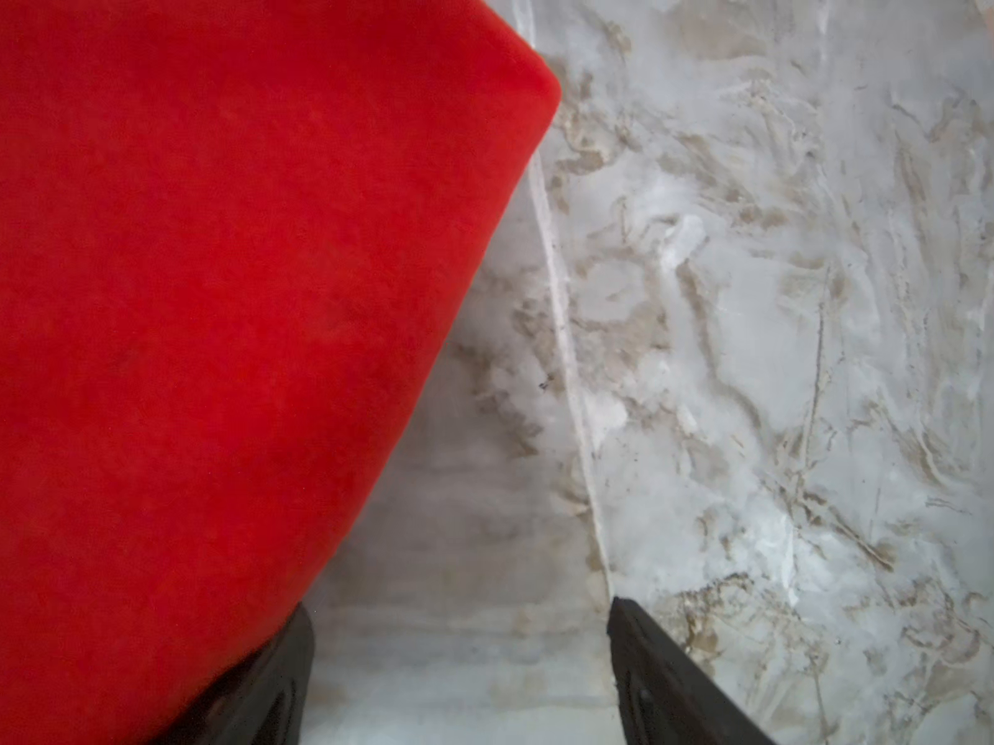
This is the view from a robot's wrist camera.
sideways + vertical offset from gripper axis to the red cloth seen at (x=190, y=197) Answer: Left 5.5 cm, up 8.2 cm
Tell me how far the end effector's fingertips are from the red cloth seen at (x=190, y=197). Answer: Approximately 10.4 cm
